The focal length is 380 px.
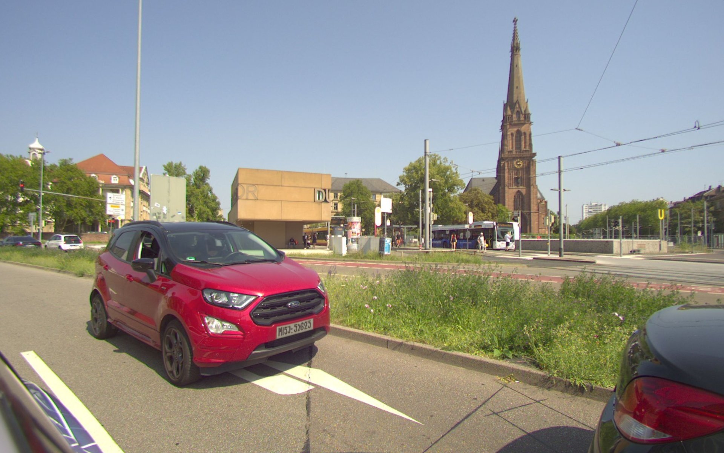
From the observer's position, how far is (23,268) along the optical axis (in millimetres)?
17499

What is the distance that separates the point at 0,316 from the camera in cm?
687

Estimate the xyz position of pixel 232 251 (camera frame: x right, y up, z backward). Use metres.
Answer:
(-1.88, -0.40, -5.72)

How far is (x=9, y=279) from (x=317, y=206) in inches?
1032

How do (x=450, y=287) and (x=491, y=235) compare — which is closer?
(x=450, y=287)

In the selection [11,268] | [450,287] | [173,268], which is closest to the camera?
[173,268]

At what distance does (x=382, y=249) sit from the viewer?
2057cm

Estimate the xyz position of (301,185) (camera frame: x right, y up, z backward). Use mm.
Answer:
(-5421, 3833, -37294)

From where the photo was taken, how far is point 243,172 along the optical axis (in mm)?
35315

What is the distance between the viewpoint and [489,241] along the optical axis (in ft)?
127

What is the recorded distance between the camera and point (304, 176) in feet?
123

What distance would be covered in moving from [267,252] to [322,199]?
33129 millimetres

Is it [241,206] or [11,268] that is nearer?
[11,268]

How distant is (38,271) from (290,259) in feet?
56.3

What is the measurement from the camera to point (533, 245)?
45.2 m

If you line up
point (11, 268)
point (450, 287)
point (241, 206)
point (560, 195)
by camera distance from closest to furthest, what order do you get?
point (450, 287)
point (11, 268)
point (560, 195)
point (241, 206)

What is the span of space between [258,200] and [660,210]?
4090cm

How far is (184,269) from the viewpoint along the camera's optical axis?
374 cm

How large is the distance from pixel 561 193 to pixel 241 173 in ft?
88.2

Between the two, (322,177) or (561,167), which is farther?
(322,177)

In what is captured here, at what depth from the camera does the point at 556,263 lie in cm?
2284

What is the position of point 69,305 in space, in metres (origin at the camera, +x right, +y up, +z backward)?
(-6.04, -1.64, -7.92)

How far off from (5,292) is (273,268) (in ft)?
33.5
